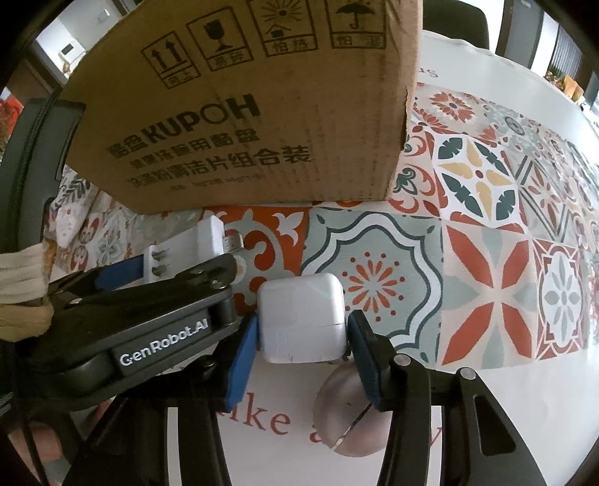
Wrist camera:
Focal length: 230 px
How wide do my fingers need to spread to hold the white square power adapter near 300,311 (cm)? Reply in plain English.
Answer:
The breadth of the white square power adapter near 300,311 is about 4.1 centimeters.
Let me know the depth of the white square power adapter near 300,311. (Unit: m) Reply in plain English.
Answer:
The estimated depth of the white square power adapter near 300,311 from the camera is 0.107 meters.
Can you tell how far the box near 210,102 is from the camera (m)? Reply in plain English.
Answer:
Relative to the camera, the box near 210,102 sits at a depth of 0.073 meters.
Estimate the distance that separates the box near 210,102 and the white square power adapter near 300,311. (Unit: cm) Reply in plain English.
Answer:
The straight-line distance between the box near 210,102 and the white square power adapter near 300,311 is 10.1 centimeters.
